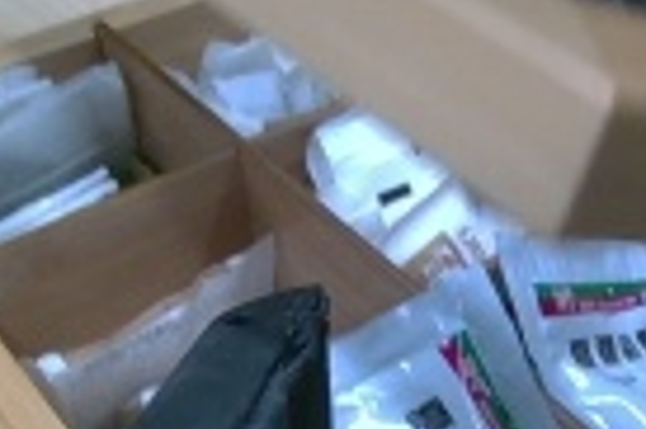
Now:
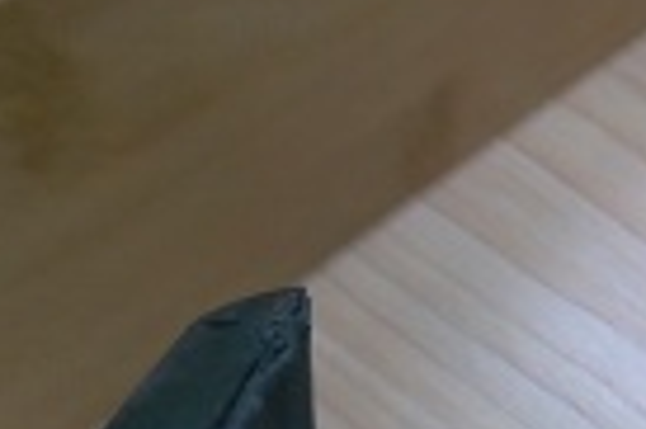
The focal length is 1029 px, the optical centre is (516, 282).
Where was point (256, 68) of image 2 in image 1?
out of view
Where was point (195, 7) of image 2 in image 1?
out of view
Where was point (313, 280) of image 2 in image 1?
out of view
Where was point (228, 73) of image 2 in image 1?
out of view
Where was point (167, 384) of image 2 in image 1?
on the gripper
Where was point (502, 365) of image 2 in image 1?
out of view
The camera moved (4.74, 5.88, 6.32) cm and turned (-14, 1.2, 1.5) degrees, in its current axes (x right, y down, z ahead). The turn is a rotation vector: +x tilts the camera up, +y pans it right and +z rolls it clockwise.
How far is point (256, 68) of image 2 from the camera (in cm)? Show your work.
Same point in image 1: out of view, so can't triangulate
Estimated depth ≈ 12.4 cm
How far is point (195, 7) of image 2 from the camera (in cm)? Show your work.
Same point in image 1: out of view, so can't triangulate
Estimated depth ≈ 11.1 cm
